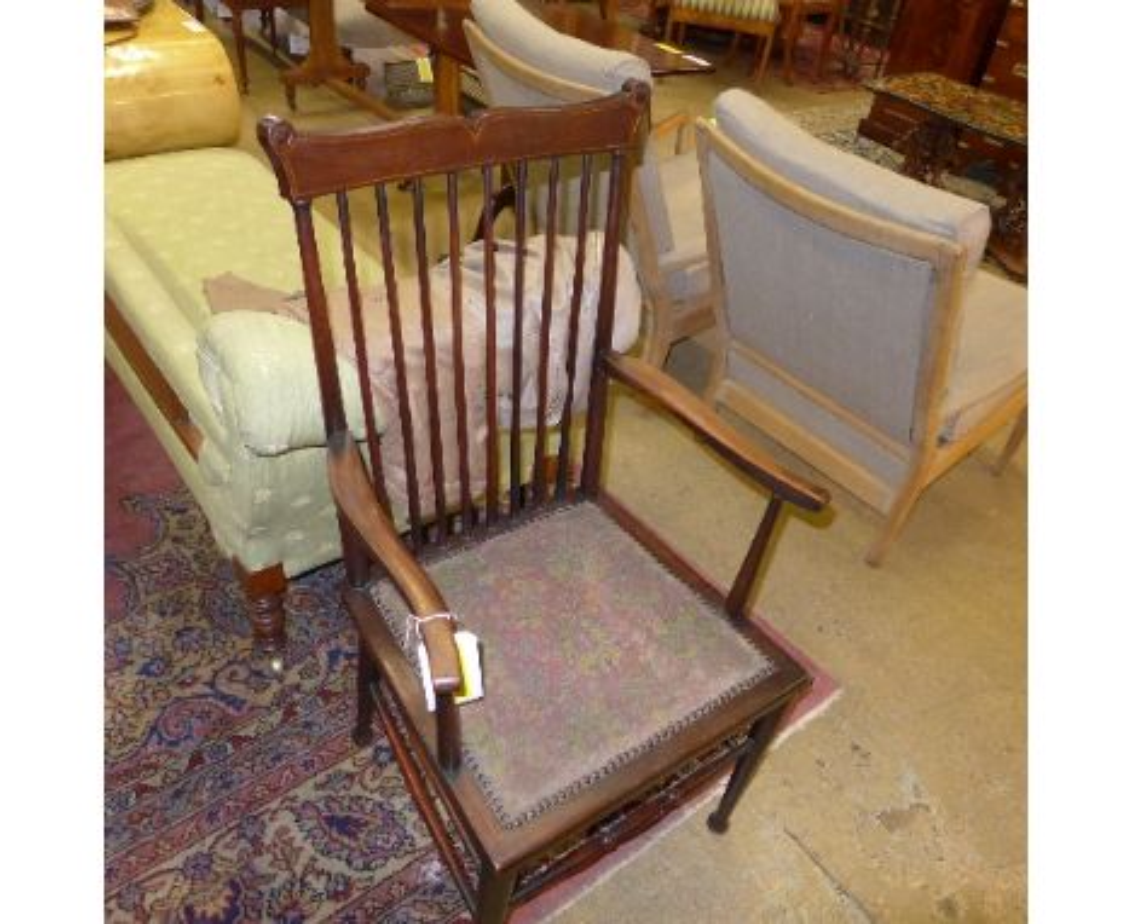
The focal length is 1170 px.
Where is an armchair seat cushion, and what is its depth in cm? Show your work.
Location: (576, 654)
Endpoints: (388, 625), (770, 673)
Size in the image = √((770 - 388)² + (673 - 625)²) = 385 px
Actual size ≈ 55.2 cm
Depth = focal length · actual size / size in the image = 1170 · 55.2 / 385 = 167.8 cm
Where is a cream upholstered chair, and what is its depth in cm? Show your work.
Location: (852, 308)
Endpoints: (717, 100), (954, 463)
Size in the image = √((954 - 717)² + (463 - 100)²) = 434 px
Actual size ≈ 80.0 cm
Depth = focal length · actual size / size in the image = 1170 · 80.0 / 434 = 215.7 cm
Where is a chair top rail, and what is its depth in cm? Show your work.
Location: (443, 141)
Endpoints: (274, 165), (642, 117)
Size in the image = √((642 - 274)² + (165 - 117)²) = 371 px
Actual size ≈ 48.8 cm
Depth = focal length · actual size / size in the image = 1170 · 48.8 / 371 = 153.9 cm
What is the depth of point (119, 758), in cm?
195.2
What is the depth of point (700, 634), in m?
1.706
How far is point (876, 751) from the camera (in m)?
2.110
